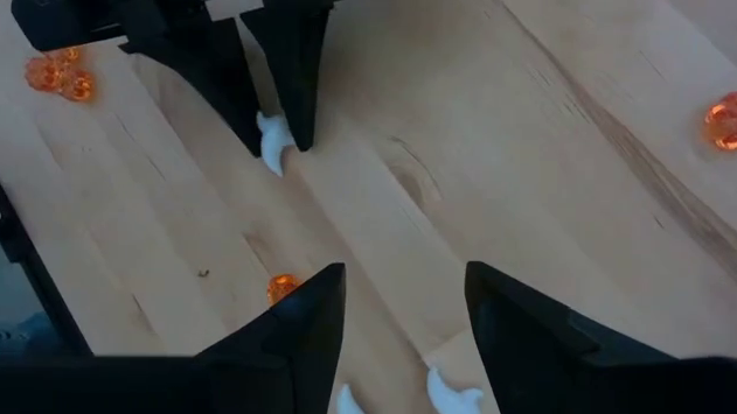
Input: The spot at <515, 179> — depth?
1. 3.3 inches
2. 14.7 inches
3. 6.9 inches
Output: 3.
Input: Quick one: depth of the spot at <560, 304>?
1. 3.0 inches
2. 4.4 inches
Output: 1.
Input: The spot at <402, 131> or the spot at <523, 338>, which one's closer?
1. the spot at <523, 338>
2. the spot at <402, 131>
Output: 1.
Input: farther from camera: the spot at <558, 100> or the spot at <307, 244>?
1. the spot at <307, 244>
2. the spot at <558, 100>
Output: 1.
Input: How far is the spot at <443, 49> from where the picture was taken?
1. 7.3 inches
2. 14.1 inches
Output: 1.
